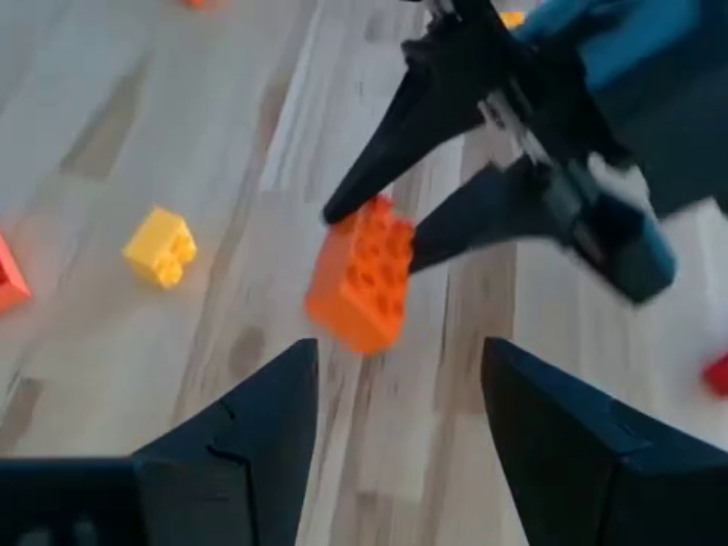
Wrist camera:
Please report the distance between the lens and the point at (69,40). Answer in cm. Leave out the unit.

34.7

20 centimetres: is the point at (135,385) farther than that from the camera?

Yep

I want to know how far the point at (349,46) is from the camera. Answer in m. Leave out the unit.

0.380

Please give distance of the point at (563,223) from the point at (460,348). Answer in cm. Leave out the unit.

11.5

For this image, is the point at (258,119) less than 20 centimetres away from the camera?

Nope

